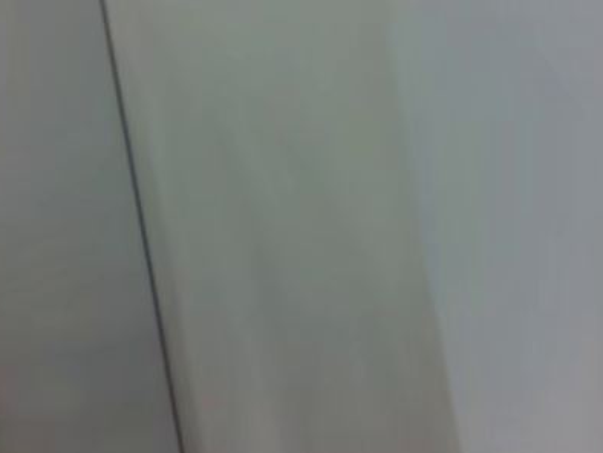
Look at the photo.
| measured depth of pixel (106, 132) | 1.77 m. |
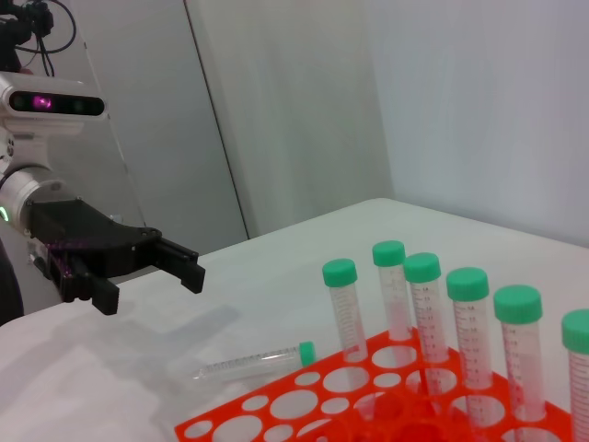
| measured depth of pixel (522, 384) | 0.25 m. |
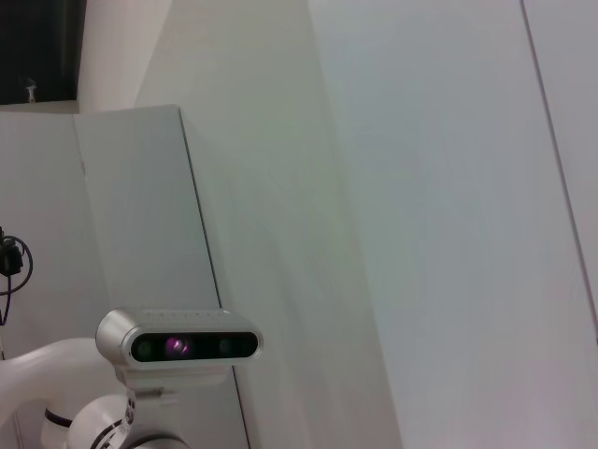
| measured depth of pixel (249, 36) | 1.34 m. |
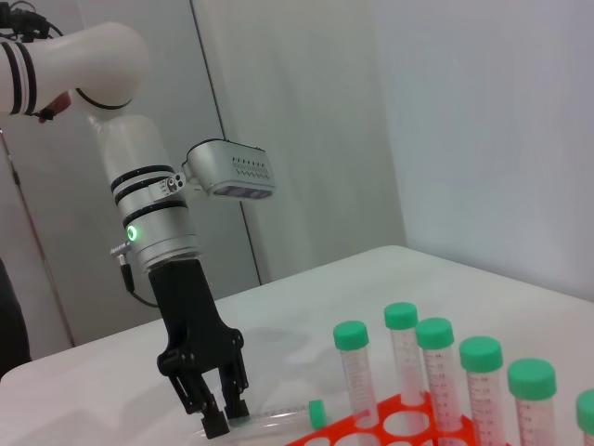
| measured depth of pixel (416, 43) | 0.74 m. |
